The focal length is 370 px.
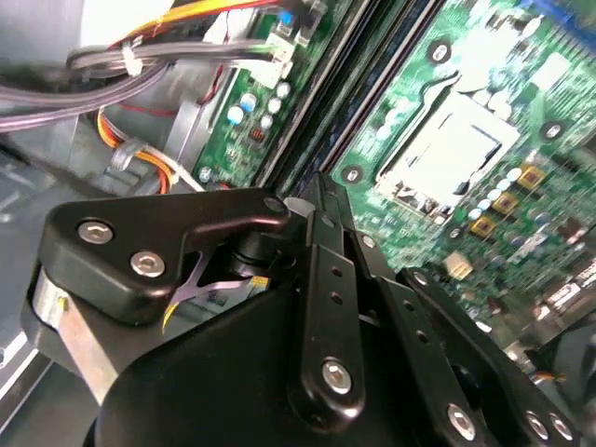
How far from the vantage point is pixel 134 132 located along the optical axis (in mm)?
220

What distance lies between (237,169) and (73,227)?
146 millimetres

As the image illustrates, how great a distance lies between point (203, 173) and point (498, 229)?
0.181 m

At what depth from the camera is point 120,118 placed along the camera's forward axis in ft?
0.706

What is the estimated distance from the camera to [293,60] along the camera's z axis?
17.7 centimetres

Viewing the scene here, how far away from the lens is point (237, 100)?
0.189 metres

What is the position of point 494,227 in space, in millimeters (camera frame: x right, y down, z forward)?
(120, 4, 222)

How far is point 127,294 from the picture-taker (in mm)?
68

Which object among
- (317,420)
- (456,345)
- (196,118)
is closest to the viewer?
(317,420)

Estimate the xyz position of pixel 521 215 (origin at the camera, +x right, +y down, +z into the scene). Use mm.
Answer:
(134, -3, 217)

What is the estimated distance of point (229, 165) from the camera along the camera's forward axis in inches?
8.38

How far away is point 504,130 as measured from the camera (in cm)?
18.7

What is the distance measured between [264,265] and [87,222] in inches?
2.10

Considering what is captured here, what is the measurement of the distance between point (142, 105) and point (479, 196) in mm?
200

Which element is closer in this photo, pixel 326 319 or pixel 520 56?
pixel 326 319

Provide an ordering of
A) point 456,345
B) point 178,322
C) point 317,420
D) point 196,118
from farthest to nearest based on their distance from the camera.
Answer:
point 178,322, point 196,118, point 456,345, point 317,420

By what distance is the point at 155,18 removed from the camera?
0.422 ft

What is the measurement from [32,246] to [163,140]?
10.7 centimetres

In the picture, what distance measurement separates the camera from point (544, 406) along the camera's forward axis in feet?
0.285

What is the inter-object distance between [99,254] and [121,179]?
0.547ft

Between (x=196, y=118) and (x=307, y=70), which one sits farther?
(x=196, y=118)

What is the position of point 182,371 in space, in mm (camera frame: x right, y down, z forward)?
(-19, 25, 60)
